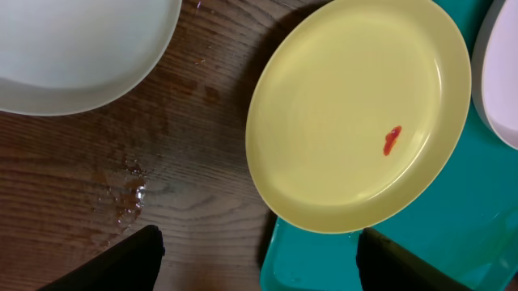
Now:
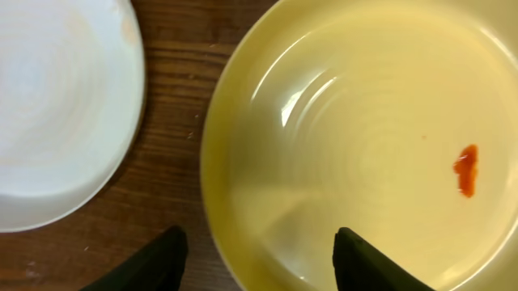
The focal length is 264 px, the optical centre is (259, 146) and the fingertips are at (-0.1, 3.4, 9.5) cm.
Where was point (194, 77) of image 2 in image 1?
[215, 13]
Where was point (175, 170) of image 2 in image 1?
[183, 89]
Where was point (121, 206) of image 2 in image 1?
[128, 110]
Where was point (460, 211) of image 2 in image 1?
[379, 162]
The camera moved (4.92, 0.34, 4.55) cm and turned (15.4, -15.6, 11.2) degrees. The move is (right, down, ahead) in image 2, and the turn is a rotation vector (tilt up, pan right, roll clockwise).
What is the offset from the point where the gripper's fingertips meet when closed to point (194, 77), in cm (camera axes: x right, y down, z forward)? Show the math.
Match in image 1: (215, 13)
Lens distortion: small
With the camera's turn undone = (215, 13) rotated by (-15.4, 15.6, -11.2) degrees = (272, 97)
Parallax in x = 272 - 194 = 78 px
Pixels from centre = 272 - 259 = 13 px
Depth = (focal length · move right - pixels from centre · move ahead) / parallax = (264 · 4.92 - 13 · 4.55) / 78 = (1298.88 - 59.15) / 78 = 1239.73 / 78 = 15.9 cm
Right of the camera = (x - centre x) · depth / focal length = (194 - 259) · 15.9 / 264 = -3.9 cm
Down from the camera = (y - centre y) · depth / focal length = (77 - 146) · 15.9 / 264 = -4.2 cm
Offset = (right, down, depth) - fingertips = (-3.9, -4.2, 15.9) - (-0.1, 3.4, 9.5) = (-3.8, -7.6, 6.4) cm
Between the fingers? no
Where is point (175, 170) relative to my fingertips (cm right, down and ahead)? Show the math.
Match in image 1: (183, 89)
Lens distortion: small
With the camera's turn undone = (183, 89) rotated by (-15.4, 15.6, -11.2) degrees = (255, 170)
Parallax in x = 255 - 175 = 80 px
Pixels from centre = 255 - 259 = -4 px
Depth = (focal length · move right - pixels from centre · move ahead) / parallax = (264 · 4.92 - (-4) · 4.55) / 80 = (1298.88 - (-18.2)) / 80 = 1317.08 / 80 = 16.5 cm
Right of the camera = (x - centre x) · depth / focal length = (175 - 259) · 16.5 / 264 = -5.2 cm
Down from the camera = (y - centre y) · depth / focal length = (170 - 146) · 16.5 / 264 = 1.5 cm
Offset = (right, down, depth) - fingertips = (-5.2, 1.5, 16.5) - (-0.1, 3.4, 9.5) = (-5.1, -1.9, 7.0) cm
Between the fingers? no
